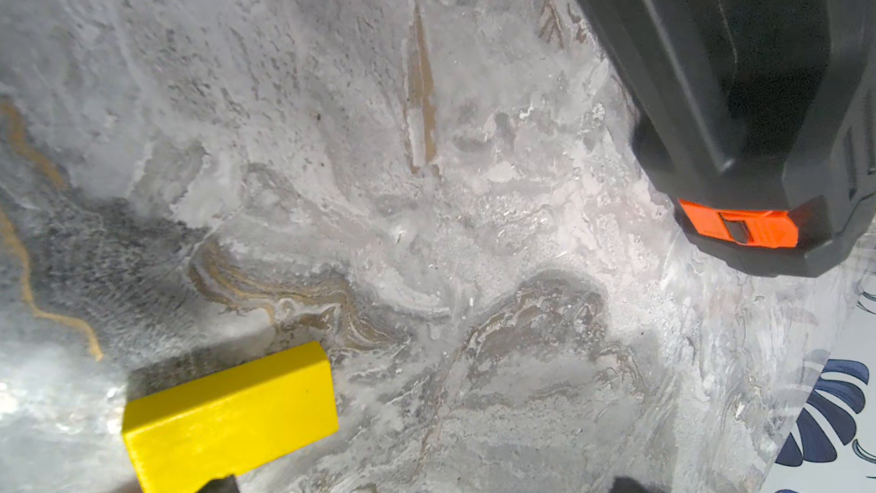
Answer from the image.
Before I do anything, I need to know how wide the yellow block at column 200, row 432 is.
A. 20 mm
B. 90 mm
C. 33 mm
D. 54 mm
C. 33 mm
